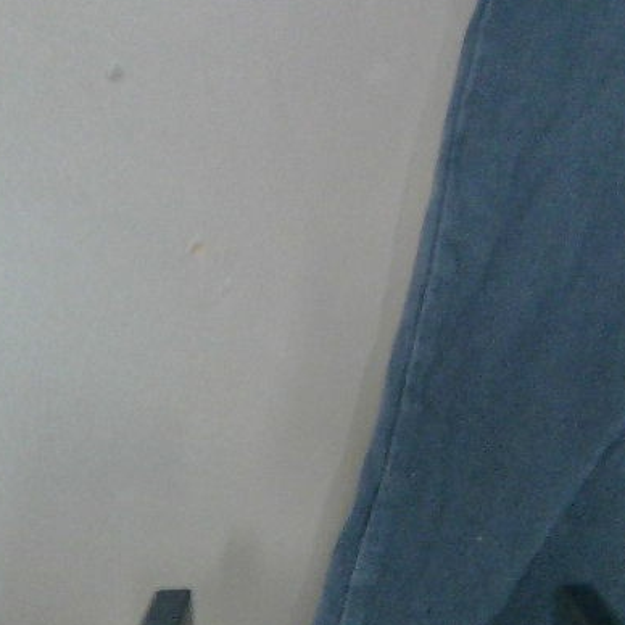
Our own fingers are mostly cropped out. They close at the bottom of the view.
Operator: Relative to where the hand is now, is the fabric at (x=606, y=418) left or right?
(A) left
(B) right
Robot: (B)
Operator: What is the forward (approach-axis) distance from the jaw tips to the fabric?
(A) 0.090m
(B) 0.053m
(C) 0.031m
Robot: (B)
